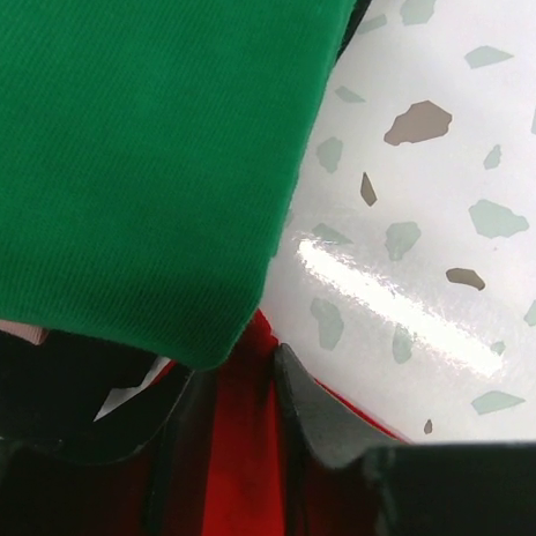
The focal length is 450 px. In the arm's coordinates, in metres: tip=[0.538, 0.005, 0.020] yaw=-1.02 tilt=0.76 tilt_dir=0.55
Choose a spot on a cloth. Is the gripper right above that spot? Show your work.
Cloth: pixel (97, 153)
Spot straight below the gripper: (243, 350)
Gap right in the picture ~ -0.016 m
Gap up in the picture ~ 0.049 m
Picture right, in the arm's axes = (cos(yaw), sin(yaw)) = (cos(-1.02), sin(-1.02)) = (0.523, -0.852)
Picture up, in the arm's axes = (-sin(yaw), cos(yaw)) = (0.852, 0.523)
Move = gap right * picture right + gap up * picture up = -0.016 * (0.523, -0.852) + 0.049 * (0.852, 0.523) = (0.033, 0.039) m
Goal = tip + move = (0.538, 0.005) + (0.033, 0.039) = (0.571, 0.044) m
Length of the move = sqrt(0.033**2 + 0.039**2) = 0.051 m
Lined up (within 0.02 m)? 0.051 >= 0.02, so no
